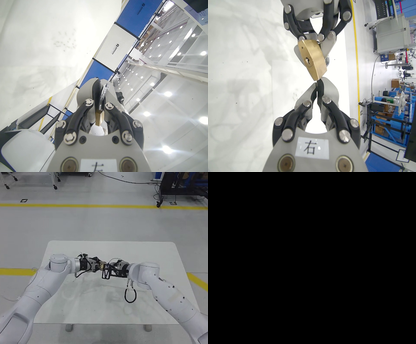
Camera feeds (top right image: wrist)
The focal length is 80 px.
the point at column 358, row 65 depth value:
195.0 cm
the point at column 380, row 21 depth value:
205.6 cm
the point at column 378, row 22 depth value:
212.9 cm
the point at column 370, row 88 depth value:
242.0 cm
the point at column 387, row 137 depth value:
209.2 cm
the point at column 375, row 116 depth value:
230.6 cm
